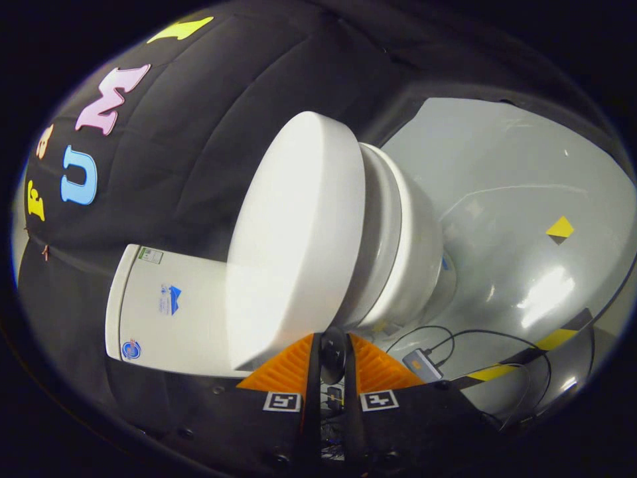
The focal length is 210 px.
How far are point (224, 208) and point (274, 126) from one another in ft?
1.562

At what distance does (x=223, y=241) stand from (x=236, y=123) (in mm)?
685

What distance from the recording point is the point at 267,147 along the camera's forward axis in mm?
788

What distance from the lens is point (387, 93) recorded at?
73.6cm

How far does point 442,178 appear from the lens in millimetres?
488

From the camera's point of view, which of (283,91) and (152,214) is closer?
(283,91)

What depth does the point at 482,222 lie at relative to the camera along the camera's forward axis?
1.169 feet

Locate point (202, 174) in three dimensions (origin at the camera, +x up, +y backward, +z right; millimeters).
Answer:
(303, -752, -486)

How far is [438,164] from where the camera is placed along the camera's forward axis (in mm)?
507

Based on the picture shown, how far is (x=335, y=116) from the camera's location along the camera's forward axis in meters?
0.776

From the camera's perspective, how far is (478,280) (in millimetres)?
326

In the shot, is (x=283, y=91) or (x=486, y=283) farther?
(x=283, y=91)

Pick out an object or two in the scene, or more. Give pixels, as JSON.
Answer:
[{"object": "lid", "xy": [299, 232]}, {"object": "bowl", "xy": [412, 253]}]

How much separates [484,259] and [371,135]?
0.849 metres

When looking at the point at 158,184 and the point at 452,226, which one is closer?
the point at 452,226

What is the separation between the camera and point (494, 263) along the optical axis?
0.309m

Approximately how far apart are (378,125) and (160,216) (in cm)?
114.4

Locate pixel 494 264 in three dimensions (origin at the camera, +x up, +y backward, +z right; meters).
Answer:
(-0.056, -0.307, 0.339)
